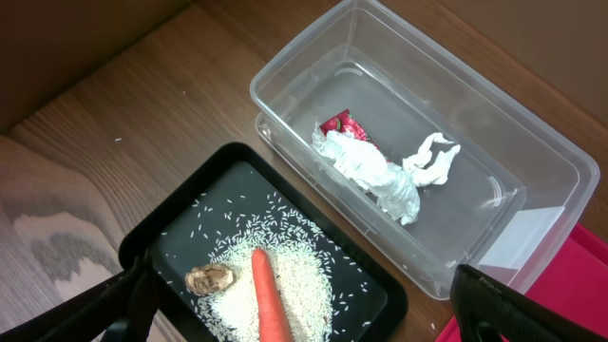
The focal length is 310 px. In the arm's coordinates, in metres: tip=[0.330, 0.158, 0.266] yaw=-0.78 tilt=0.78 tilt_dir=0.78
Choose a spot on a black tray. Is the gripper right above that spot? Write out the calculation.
Black tray: at (235, 175)
Where the gripper would land: (298, 275)
Error right in the image ≈ -0.083 m
Error up in the image ≈ 0.119 m
Image right, in the arm's axes = (cos(yaw), sin(yaw)) = (cos(-0.78), sin(-0.78)) = (0.711, -0.703)
Image up, in the arm's axes = (-sin(yaw), cos(yaw)) = (0.703, 0.711)
Move = error right · image right + error up · image up = -0.083 · (0.711, -0.703) + 0.119 · (0.703, 0.711) = (0.025, 0.143) m
Target = tip + move = (0.330, 0.158) + (0.025, 0.143) = (0.355, 0.301) m
Length of the move = √(0.025² + 0.143²) = 0.145 m
Lined up (within 0.02 m)? 0.145 ≥ 0.02, so no
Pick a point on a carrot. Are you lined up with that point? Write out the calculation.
Carrot: at (269, 316)
Where the gripper would land: (298, 275)
Error right in the image ≈ -0.030 m
Error up in the image ≈ -0.041 m
Image right, in the arm's axes = (cos(yaw), sin(yaw)) = (cos(-0.78), sin(-0.78)) = (0.711, -0.703)
Image up, in the arm's axes = (-sin(yaw), cos(yaw)) = (0.703, 0.711)
Move = error right · image right + error up · image up = -0.030 · (0.711, -0.703) + (-0.041) · (0.703, 0.711) = (-0.050, -0.008) m
Target = tip + move = (0.330, 0.158) + (-0.050, -0.008) = (0.280, 0.150) m
Length of the move = √((-0.050)² + (-0.008)²) = 0.051 m
Lined up (within 0.02 m)? 0.051 ≥ 0.02, so no
